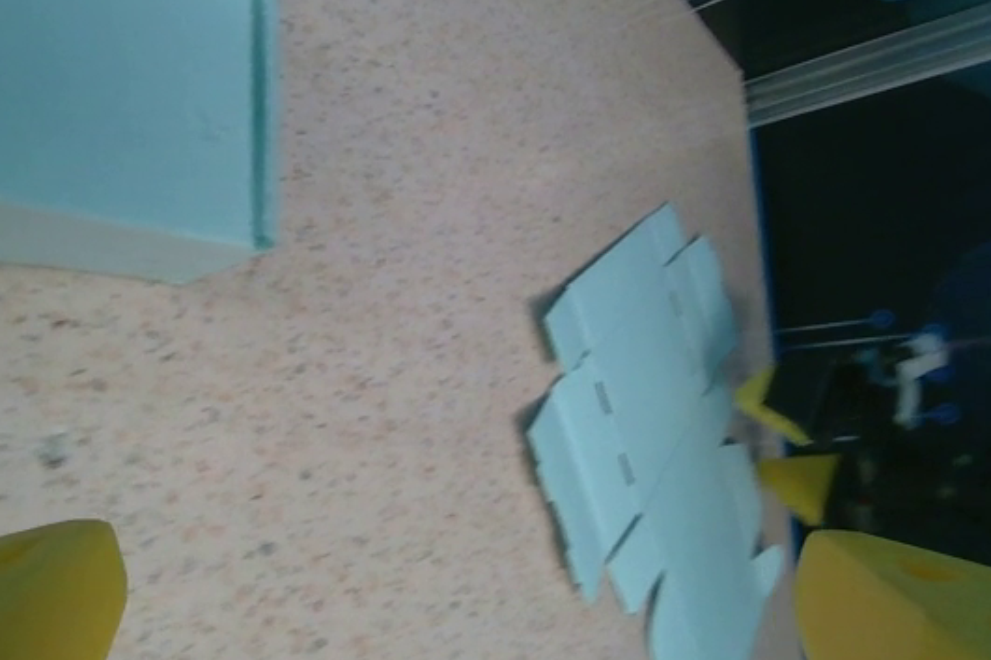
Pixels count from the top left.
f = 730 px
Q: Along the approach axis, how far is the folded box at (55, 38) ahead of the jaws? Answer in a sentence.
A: The along-axis distance from the fingertips to the folded box at (55, 38) works out to 3.7 inches.
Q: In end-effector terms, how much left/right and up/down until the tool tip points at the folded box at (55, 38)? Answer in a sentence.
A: For a straight-on approach to the folded box at (55, 38), shift the end effector 3.5 inches to the left and 2.0 inches up.
